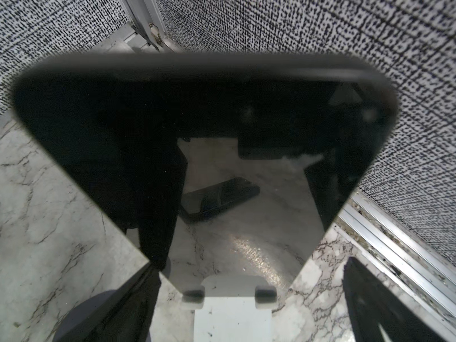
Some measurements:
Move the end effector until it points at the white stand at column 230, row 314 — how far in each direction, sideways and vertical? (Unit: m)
0.010 left / 0.095 down

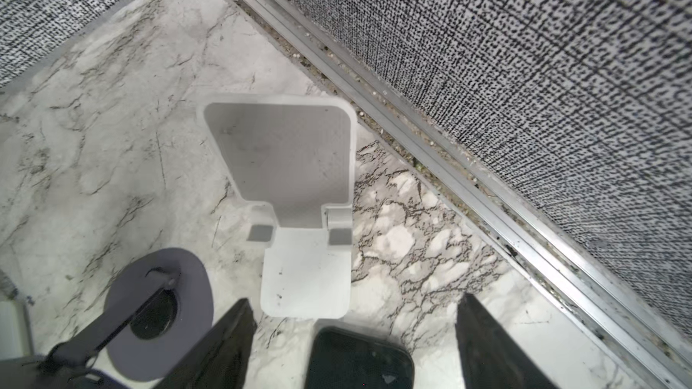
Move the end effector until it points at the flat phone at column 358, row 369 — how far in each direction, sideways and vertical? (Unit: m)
0.011 right / 0.113 down

